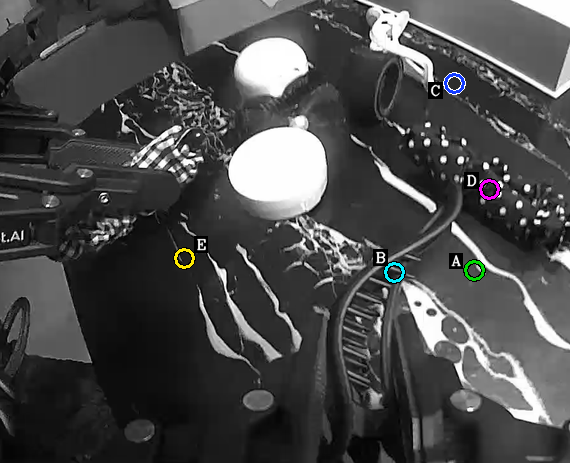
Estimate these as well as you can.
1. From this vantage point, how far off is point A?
It's about 0.165 metres away.
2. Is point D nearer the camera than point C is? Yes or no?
yes
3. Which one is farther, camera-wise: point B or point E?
Point E is more distant.
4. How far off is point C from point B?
They're about 0.170 metres apart.
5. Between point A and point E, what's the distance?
My estimate is 0.145 metres.
